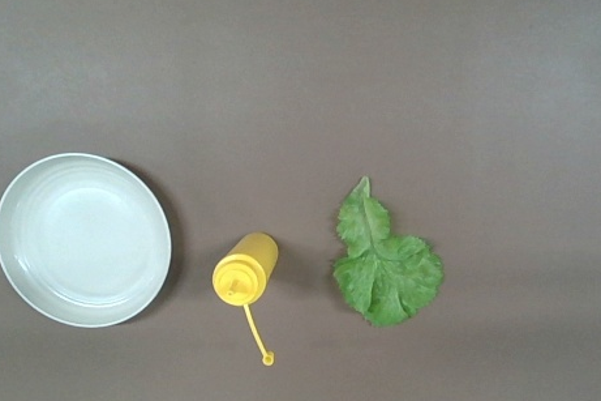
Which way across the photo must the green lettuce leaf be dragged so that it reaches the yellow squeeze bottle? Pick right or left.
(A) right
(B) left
B
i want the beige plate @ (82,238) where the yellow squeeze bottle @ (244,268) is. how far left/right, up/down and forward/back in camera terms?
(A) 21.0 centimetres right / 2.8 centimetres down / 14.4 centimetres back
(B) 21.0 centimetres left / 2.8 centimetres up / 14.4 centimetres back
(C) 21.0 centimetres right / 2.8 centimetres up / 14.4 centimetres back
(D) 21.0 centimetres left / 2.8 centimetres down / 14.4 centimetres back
A
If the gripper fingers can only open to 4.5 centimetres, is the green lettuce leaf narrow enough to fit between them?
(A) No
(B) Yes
A
